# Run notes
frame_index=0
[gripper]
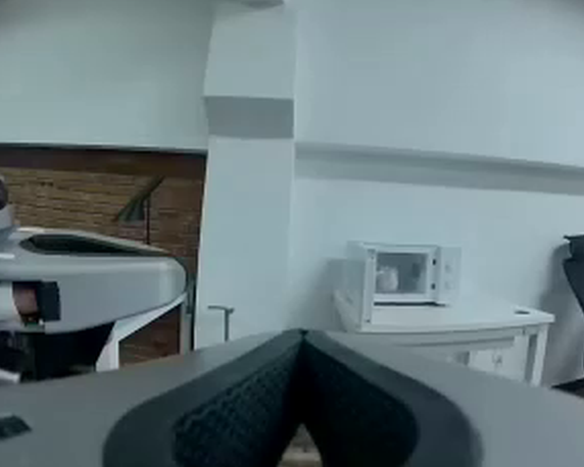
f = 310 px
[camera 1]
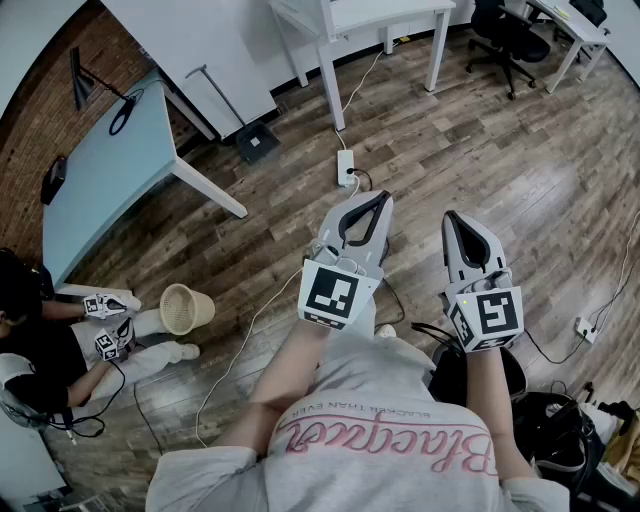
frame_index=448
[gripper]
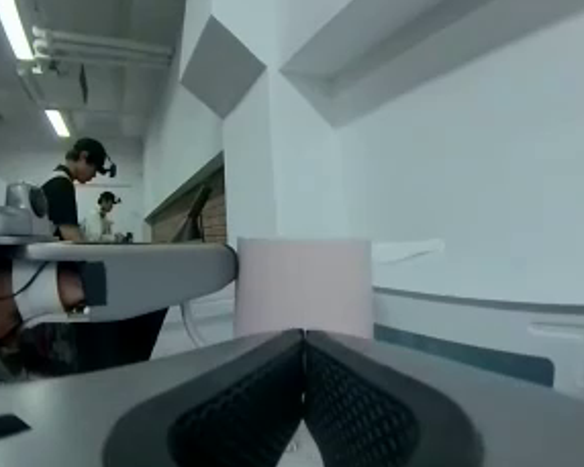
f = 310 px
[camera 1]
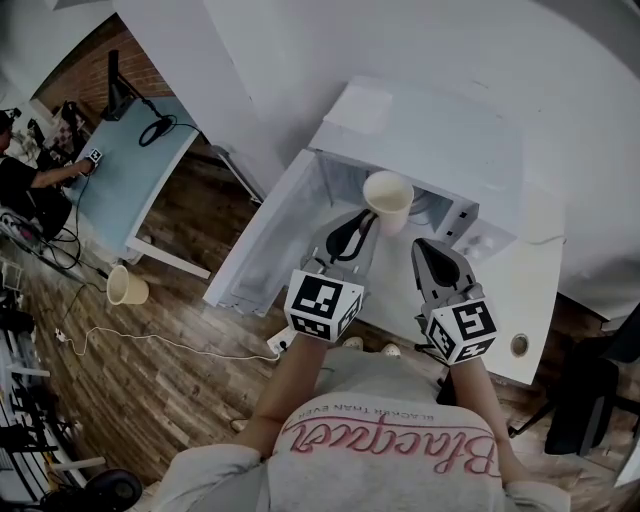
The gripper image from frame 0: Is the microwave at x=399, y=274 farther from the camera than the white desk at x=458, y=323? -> Yes.
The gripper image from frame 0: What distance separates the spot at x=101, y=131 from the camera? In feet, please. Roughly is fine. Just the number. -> 5
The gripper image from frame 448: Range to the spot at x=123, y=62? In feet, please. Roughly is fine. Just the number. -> 9
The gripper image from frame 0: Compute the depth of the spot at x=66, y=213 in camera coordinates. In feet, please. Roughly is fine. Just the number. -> 5
